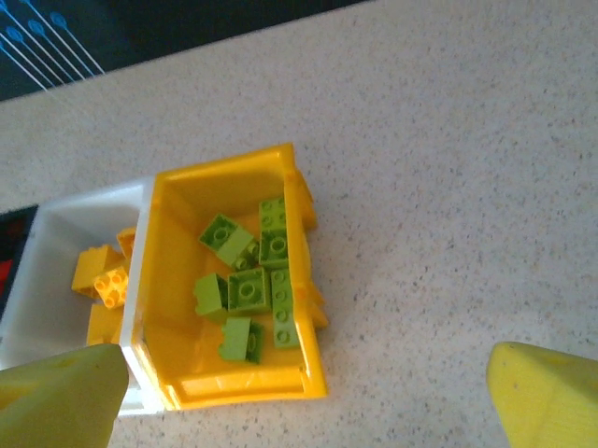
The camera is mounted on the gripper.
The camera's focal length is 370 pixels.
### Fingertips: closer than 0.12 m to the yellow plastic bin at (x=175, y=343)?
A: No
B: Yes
A

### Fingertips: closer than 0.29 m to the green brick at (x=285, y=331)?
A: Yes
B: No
A

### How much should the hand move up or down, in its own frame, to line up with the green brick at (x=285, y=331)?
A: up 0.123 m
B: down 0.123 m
B

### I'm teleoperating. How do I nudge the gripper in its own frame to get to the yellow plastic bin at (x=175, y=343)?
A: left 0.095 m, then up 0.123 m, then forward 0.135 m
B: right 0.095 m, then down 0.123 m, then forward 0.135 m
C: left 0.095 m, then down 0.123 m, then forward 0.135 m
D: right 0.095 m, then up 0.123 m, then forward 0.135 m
C

